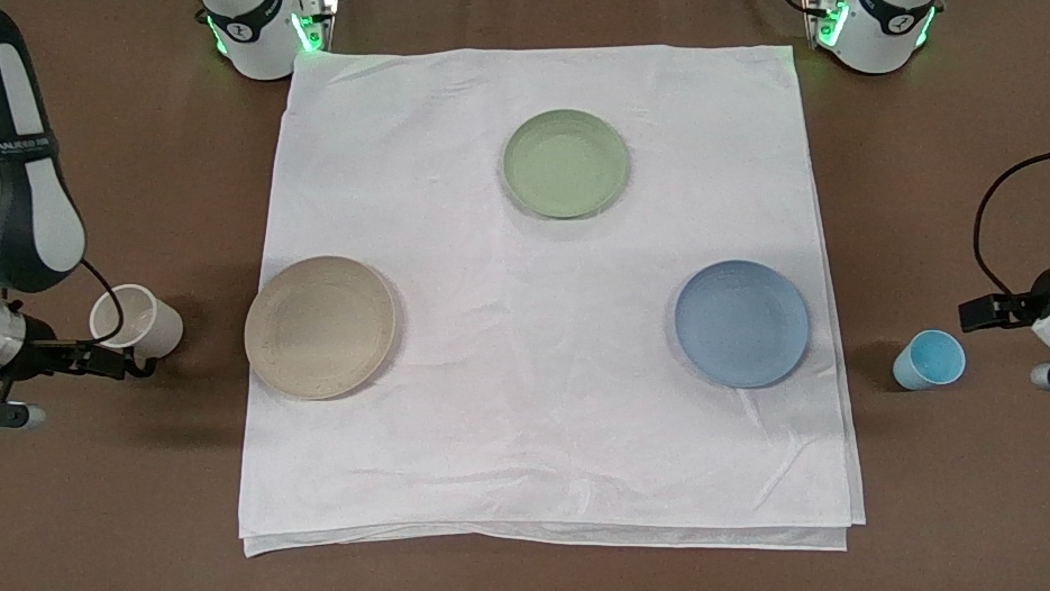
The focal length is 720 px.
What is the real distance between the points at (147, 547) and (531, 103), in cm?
89.9
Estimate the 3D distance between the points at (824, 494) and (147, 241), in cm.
112.8
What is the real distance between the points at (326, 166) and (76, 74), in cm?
52.4
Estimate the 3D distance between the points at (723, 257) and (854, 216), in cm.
23.4
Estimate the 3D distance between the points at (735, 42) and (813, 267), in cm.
45.4
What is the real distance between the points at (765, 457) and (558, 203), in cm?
50.8
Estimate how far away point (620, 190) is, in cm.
118.8
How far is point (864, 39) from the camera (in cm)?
123.6
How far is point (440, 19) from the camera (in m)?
1.335
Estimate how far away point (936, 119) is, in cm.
124.1
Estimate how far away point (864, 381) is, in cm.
108.4
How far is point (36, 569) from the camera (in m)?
1.014
